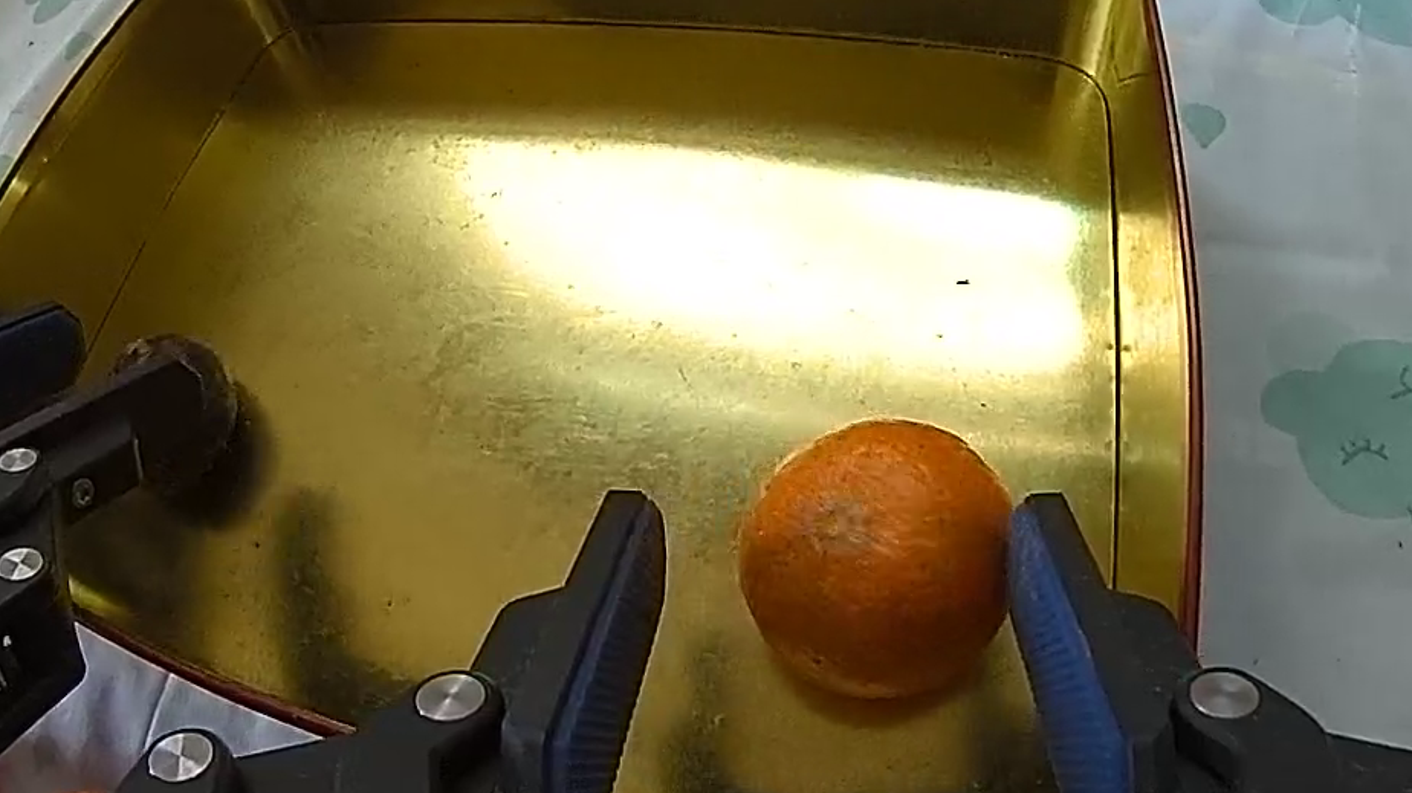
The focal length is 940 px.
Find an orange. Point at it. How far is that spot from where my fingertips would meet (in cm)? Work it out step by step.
Where the fingertips would meet: at (841, 536), depth ~ 12.9 cm
Orange: at (876, 538), depth ~ 11.7 cm
Forward = object depth - fingertip depth = 11.7 - 12.9 = -1.2 cm
Right of the fingertips ~ 0.4 cm
Down from the fingertips ~ -0.3 cm
Straight-line distance = sqrt(forward**2 + right**2 + down**2) = sqrt((-1.2)**2 + 0.4**2 + (-0.3)**2) = 1.3 cm
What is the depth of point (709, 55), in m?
0.224
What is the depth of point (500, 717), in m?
0.074
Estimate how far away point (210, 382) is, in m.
0.158
